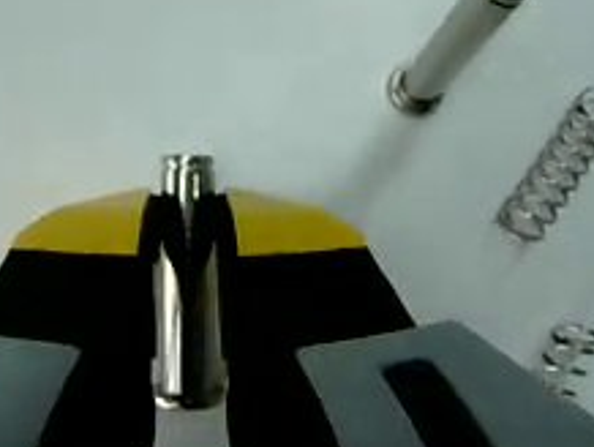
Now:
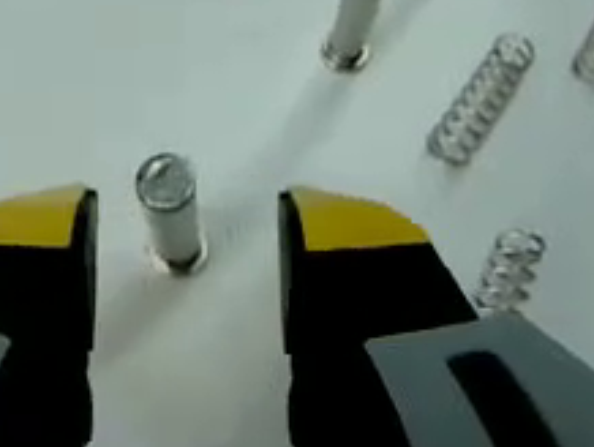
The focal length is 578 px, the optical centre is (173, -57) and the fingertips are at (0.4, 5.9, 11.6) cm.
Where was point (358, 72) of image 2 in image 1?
[428, 116]
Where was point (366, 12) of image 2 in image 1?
[459, 58]
